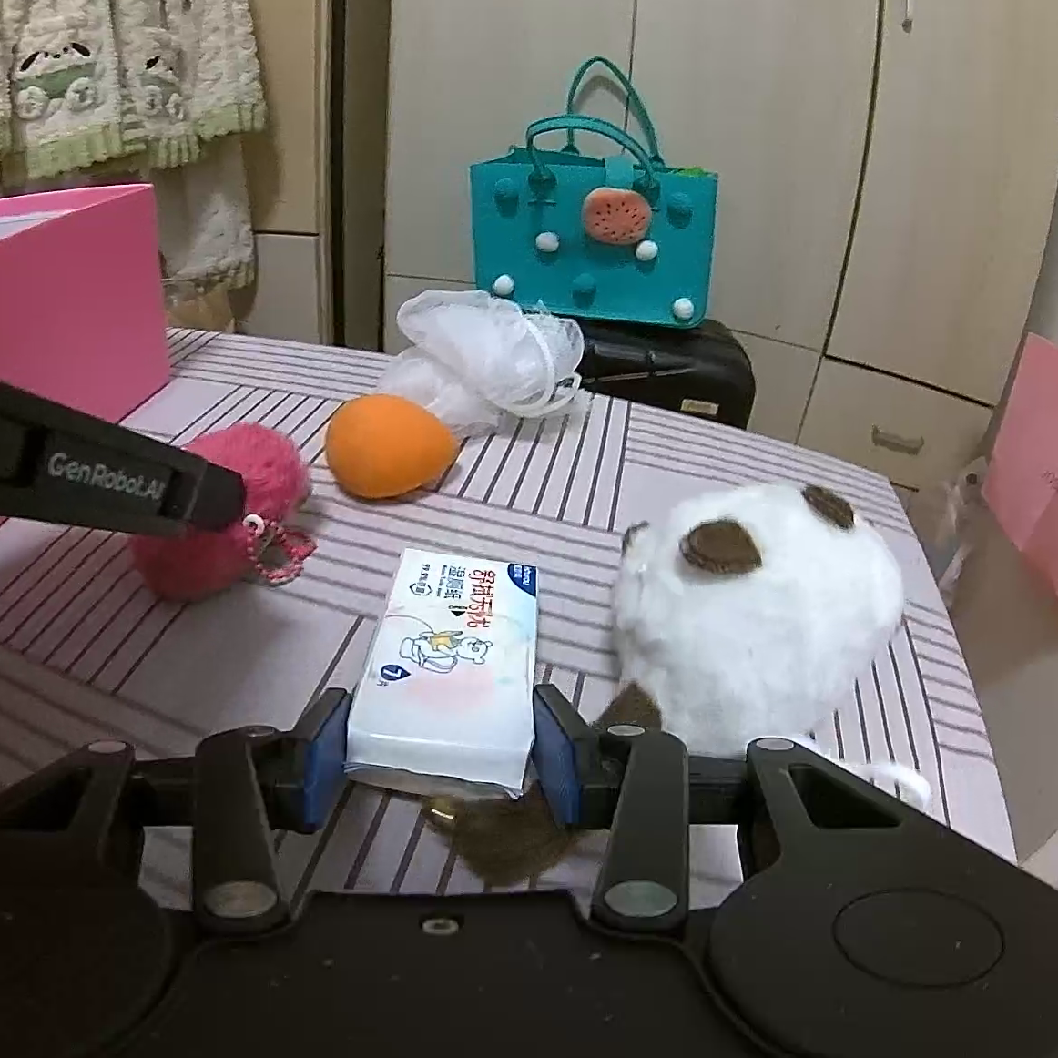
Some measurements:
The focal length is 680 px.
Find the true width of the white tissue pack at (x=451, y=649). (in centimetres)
3.7 centimetres

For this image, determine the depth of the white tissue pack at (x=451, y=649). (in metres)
0.150 metres

